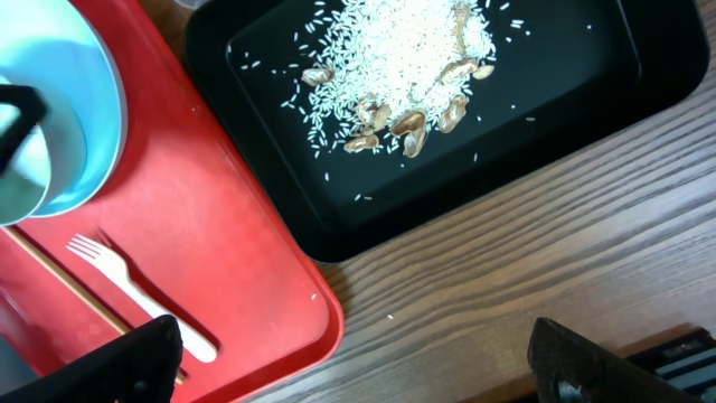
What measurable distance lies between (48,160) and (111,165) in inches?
1.50

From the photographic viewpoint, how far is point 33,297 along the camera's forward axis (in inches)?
13.36

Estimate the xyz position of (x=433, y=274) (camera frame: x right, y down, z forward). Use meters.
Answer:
(0.064, 0.061, 0.296)

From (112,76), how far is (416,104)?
22.0cm

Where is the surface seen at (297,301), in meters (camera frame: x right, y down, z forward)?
(-0.050, 0.087, 0.314)

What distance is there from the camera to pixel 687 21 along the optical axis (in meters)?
0.205

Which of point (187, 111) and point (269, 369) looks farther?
point (269, 369)

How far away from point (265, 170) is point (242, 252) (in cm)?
8.6

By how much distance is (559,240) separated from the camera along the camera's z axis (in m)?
0.278

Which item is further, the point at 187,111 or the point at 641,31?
the point at 187,111

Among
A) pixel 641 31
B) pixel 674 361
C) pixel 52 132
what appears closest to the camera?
pixel 641 31

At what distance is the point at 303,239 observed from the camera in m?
0.266

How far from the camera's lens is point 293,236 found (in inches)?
10.09

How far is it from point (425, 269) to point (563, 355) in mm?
217

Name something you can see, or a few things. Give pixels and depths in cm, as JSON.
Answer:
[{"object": "flat red tray", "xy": [234, 224], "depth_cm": 30.0}, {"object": "black tray", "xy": [537, 123], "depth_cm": 25.6}, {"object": "white fork", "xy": [133, 297], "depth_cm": 31.8}, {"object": "pale blue bowl", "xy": [67, 101], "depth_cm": 27.5}]

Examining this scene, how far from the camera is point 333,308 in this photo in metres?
0.298

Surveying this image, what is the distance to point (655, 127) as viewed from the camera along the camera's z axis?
9.87 inches

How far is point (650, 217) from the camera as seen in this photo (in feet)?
0.877
